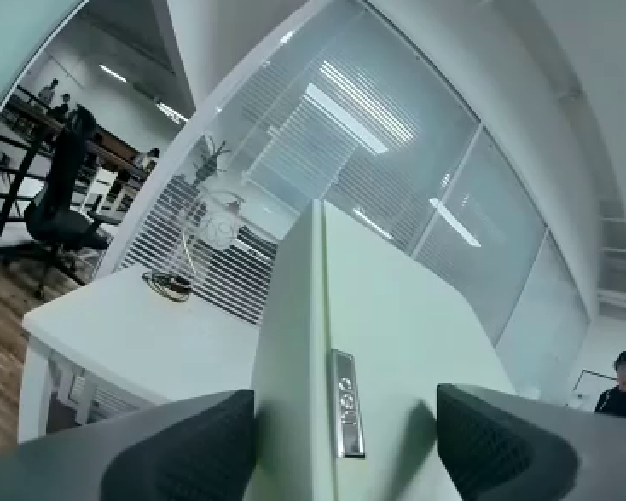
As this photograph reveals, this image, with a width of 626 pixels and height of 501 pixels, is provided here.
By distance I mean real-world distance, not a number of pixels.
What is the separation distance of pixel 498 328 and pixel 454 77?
1.588 meters

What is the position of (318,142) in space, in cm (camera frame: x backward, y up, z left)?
(-100.6, 43.9, -1.5)

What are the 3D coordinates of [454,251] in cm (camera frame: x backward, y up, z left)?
(-123.0, 0.2, -74.2)

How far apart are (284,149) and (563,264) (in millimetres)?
2433

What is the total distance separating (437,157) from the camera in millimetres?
1160

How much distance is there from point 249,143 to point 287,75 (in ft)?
1.070

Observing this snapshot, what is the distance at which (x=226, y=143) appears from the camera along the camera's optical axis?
3.000 feet

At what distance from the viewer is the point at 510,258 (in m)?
1.385

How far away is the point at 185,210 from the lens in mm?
898

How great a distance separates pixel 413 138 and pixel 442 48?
62.1cm

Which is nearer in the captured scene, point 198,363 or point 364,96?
point 198,363

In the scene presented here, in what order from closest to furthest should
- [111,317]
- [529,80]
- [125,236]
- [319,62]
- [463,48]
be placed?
1. [111,317]
2. [125,236]
3. [319,62]
4. [463,48]
5. [529,80]

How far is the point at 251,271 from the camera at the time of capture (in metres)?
0.986

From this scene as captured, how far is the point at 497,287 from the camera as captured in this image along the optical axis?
136.7 cm

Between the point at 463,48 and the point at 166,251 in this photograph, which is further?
the point at 463,48

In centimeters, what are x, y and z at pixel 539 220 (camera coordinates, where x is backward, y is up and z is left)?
(-146.1, 24.7, -163.9)

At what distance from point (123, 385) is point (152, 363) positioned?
0.307ft

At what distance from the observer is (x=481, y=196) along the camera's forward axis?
49.60 inches

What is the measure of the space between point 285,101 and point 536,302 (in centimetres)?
216.9

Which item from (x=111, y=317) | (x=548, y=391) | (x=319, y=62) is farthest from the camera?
(x=548, y=391)

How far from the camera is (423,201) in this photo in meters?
1.162

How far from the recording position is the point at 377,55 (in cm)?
103.0

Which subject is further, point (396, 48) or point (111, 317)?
point (396, 48)
